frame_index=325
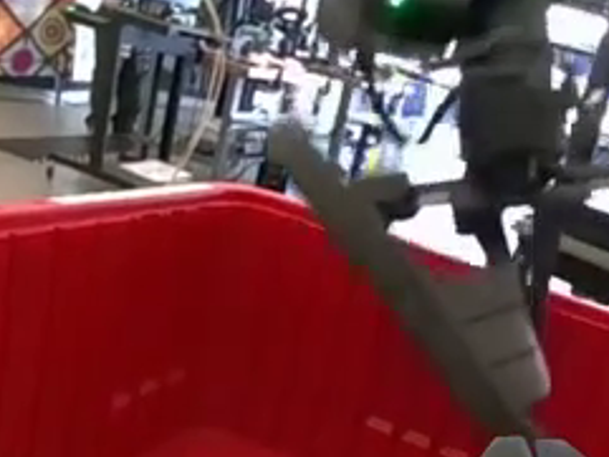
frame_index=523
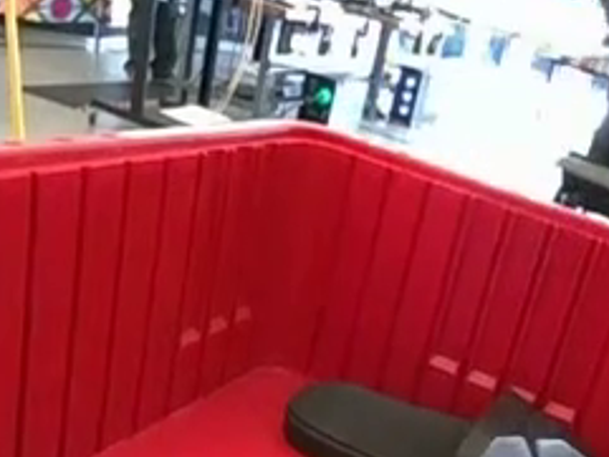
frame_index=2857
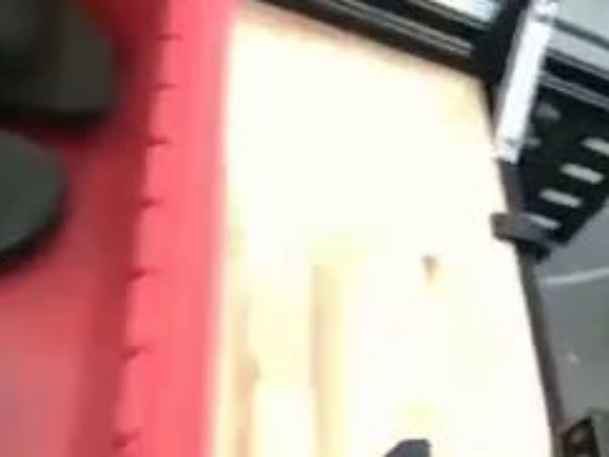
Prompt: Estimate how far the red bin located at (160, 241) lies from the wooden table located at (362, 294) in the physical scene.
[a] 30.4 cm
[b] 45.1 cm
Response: [a] 30.4 cm

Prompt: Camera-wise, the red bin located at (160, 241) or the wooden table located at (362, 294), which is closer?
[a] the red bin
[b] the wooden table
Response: [a] the red bin

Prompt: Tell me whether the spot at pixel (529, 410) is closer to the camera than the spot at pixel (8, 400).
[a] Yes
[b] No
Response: [b] No

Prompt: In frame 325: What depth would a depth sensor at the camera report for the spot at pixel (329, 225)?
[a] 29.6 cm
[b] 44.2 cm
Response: [b] 44.2 cm

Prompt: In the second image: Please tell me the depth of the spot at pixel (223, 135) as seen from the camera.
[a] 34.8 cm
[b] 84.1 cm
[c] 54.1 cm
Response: [c] 54.1 cm

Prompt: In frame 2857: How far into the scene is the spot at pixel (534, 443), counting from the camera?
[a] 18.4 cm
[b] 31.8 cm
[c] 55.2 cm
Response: [c] 55.2 cm

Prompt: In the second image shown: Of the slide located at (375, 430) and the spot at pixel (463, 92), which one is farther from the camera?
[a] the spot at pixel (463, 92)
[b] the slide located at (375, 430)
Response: [a] the spot at pixel (463, 92)

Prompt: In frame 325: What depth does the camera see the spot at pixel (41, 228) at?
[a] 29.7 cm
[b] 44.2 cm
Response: [b] 44.2 cm

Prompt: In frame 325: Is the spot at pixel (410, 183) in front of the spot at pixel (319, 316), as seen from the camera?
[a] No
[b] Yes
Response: [b] Yes

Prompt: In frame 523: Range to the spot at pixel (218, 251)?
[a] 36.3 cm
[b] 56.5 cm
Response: [b] 56.5 cm

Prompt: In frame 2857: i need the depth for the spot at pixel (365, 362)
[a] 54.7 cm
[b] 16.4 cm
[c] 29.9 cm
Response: [a] 54.7 cm

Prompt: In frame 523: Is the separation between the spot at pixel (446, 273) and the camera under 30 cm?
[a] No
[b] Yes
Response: [a] No

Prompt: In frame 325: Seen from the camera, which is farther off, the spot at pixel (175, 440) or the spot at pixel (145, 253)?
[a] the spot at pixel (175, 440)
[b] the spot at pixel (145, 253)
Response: [a] the spot at pixel (175, 440)

